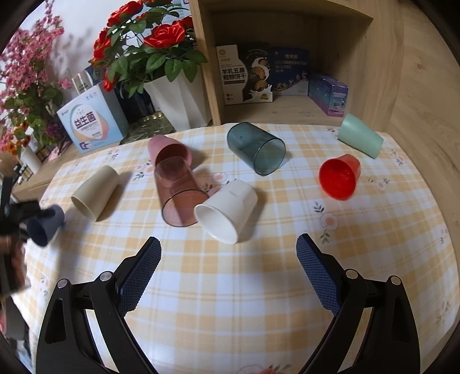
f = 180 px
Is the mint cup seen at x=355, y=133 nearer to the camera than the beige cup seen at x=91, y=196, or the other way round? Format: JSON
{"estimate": "beige cup"}
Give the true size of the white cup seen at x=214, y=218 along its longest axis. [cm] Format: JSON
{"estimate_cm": 8.4}
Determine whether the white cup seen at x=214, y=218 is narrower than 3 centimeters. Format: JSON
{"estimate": false}
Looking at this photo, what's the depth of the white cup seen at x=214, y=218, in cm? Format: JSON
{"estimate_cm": 22.7}
